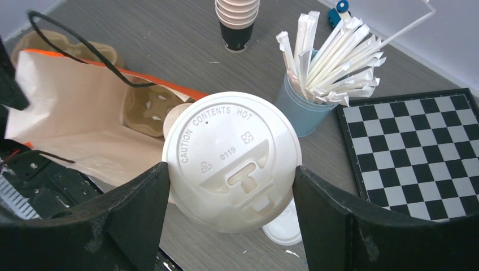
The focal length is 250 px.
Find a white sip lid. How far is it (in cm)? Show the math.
Position in the image: (231, 151)
Edge pixels: (212, 228), (248, 94)
Size in pixels = √((248 − 212)² + (228 − 94)²) = 139 px
Real size ≈ 8.1 cm
Depth = focal length × real size / size in pixels = 250 × 8.1 / 139 = 14.6 cm
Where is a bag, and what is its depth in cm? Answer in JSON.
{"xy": [70, 122], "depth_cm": 35.1}
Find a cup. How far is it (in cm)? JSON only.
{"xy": [236, 31], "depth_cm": 51.2}
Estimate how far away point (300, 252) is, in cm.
46.0
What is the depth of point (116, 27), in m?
0.614
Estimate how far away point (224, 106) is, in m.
0.149
